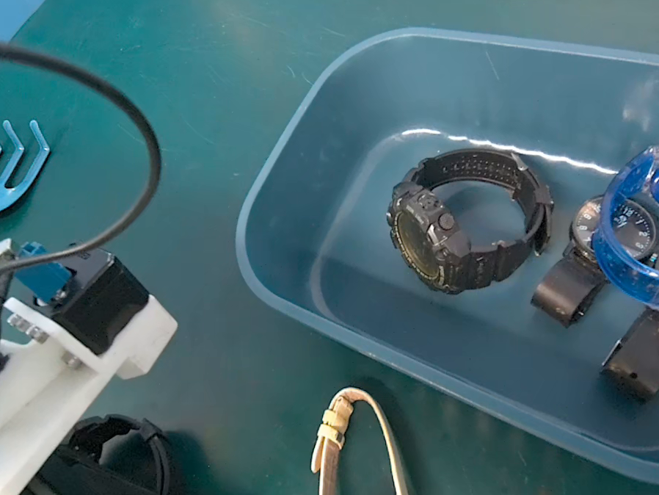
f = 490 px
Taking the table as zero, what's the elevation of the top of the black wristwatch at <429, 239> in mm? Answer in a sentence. Its top is 49 millimeters up.
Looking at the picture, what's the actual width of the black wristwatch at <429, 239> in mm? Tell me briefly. 82 millimeters or so.
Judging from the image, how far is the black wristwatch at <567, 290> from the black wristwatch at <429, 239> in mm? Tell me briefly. ~70 millimeters
